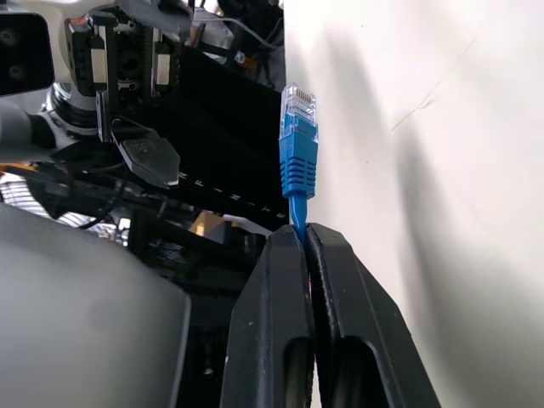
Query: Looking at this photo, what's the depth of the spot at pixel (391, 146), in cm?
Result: 14.2 centimetres
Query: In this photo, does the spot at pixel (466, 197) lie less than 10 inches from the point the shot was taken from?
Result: yes
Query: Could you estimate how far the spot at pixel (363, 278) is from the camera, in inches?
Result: 2.7 inches
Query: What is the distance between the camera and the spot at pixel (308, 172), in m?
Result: 0.107 metres
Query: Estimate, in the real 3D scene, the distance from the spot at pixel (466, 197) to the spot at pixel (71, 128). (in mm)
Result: 306 millimetres
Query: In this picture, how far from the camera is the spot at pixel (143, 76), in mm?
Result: 191 millimetres
